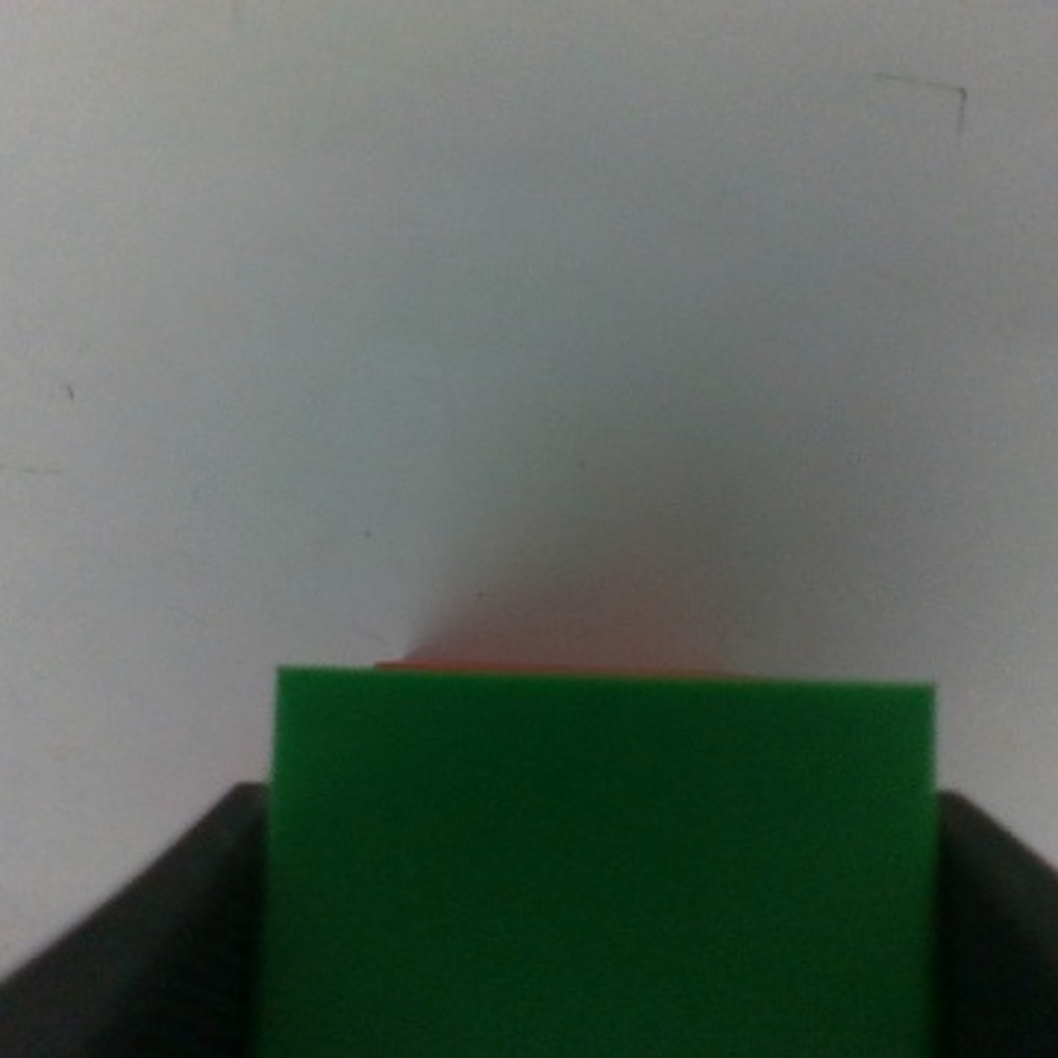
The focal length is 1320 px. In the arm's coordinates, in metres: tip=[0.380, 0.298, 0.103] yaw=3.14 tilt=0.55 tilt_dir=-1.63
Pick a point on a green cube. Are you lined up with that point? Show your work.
Green cube: pixel (603, 853)
Spot straight below the gripper: (579, 894)
Offset right in the image: about 0.000 m
Offset up in the image: about 0.004 m
Image right, in the arm's axes = (cos(yaw), sin(yaw)) = (cos(3.14), sin(3.14)) = (-1.000, 0.002)
Image up, in the arm's axes = (-sin(yaw), cos(yaw)) = (-0.002, -1.000)
Move = offset right * image right + offset up * image up = 0.000 * (-1.000, 0.002) + 0.004 * (-0.002, -1.000) = (0.000, -0.004) m
Goal = tip + move = (0.380, 0.298) + (0.000, -0.004) = (0.380, 0.294) m
Distance to move = sqrt(0.000^2 + (-0.004)^2) = 0.004 m
Lined up (within 0.02 m)? 0.004 < 0.02, so yes
